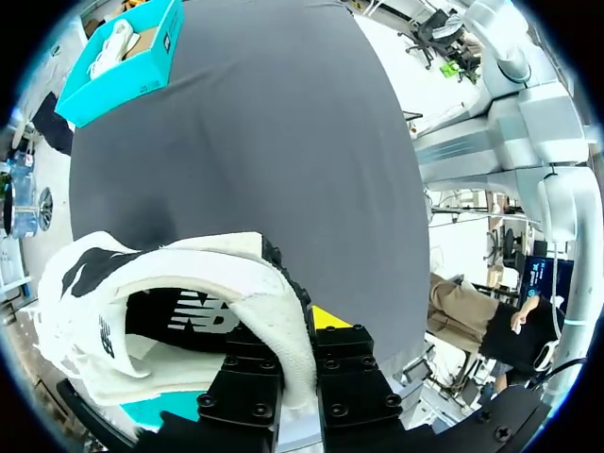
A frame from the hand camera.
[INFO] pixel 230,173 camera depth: 0.361m
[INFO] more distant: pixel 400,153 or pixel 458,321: pixel 458,321
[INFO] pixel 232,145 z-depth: 0.359m
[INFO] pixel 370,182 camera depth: 0.459m
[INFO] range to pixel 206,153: 0.343m
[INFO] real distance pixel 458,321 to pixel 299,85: 1.496m
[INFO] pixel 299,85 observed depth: 0.391m
